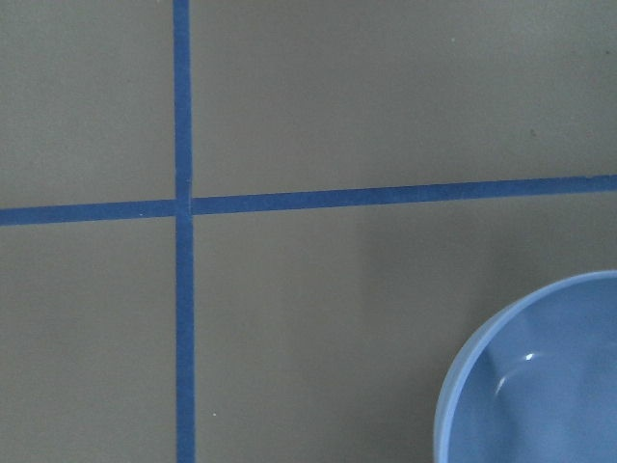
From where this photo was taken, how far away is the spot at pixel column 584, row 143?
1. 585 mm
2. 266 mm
2.
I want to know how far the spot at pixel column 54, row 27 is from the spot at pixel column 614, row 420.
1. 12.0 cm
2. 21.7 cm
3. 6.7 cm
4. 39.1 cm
4.
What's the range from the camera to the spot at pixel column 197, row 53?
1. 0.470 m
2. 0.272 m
2.
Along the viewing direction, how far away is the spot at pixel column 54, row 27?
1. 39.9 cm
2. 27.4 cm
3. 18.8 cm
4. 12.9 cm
2.
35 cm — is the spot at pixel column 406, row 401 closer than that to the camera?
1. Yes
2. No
1.
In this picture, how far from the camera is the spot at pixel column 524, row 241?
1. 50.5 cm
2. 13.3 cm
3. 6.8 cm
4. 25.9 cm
4.
